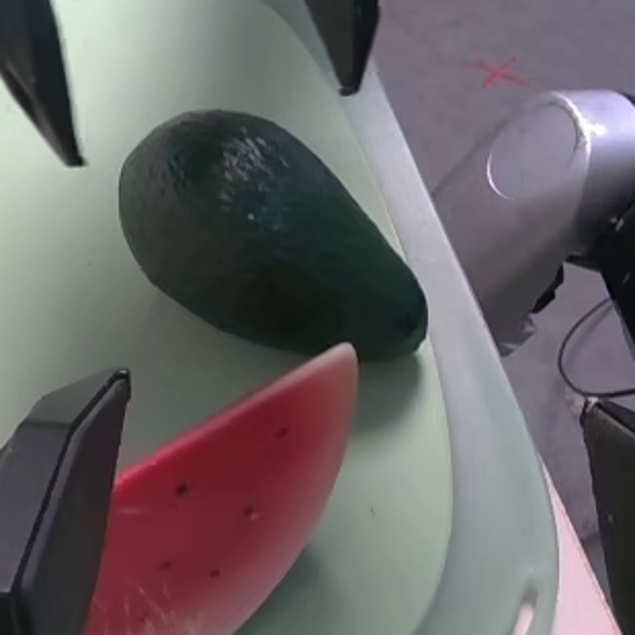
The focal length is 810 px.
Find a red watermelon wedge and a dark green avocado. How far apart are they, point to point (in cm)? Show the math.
Red watermelon wedge: pixel (212, 519), depth: about 16.2 cm
Dark green avocado: pixel (242, 228), depth: about 21.8 cm
Gap in the image plane: about 6.8 cm
Depth gap = 21.8 - 16.2 = 5.6 cm
Total distance = sqrt(gap in the image plane^2 + depth gap^2) = sqrt(6.8^2 + 5.6^2) = 8.8 cm
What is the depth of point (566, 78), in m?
1.367
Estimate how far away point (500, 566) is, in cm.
21.8
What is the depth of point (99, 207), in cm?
27.3
